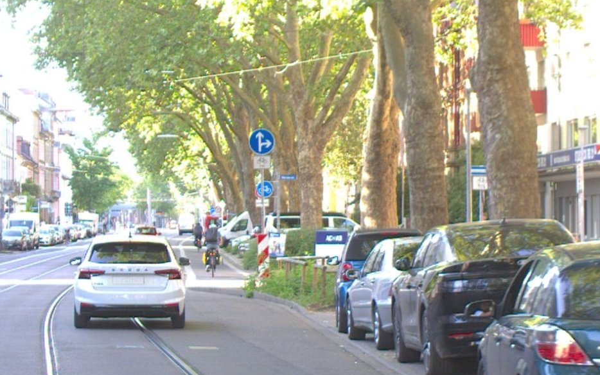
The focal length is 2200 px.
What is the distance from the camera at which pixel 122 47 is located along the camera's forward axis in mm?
77076

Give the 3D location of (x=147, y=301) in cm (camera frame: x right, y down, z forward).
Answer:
(-225, 167, 3247)

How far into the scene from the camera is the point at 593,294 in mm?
13226

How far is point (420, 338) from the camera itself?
25.2 meters

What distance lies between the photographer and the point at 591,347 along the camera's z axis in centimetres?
1305

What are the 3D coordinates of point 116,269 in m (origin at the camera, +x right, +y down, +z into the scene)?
(-2.73, 1.21, 32.68)

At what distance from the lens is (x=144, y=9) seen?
77.2m

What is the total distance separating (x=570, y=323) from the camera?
520 inches

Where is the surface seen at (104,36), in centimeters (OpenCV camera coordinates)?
(-708, -542, 7961)

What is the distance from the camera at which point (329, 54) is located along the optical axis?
78983 mm

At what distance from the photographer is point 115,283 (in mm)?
32695

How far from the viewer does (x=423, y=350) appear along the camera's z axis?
25.2 metres

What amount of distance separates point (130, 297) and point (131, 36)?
1782 inches
